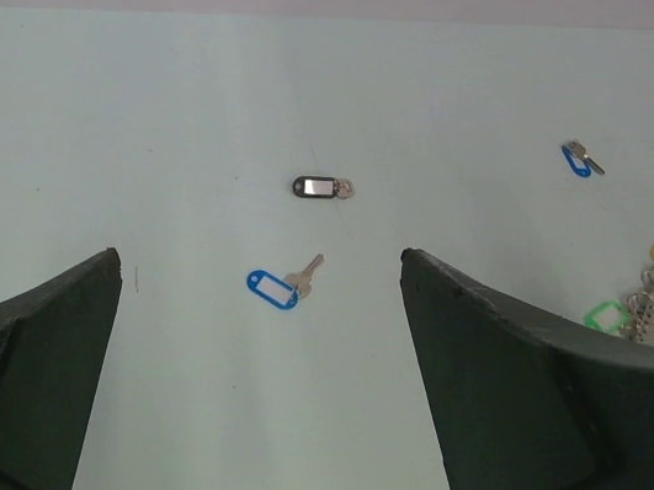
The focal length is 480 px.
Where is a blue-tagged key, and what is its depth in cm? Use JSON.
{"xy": [275, 291], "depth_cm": 42.2}
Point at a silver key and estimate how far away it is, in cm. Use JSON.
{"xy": [299, 281], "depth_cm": 43.2}
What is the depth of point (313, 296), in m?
0.428
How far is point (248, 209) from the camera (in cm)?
47.0
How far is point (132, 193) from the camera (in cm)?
46.1
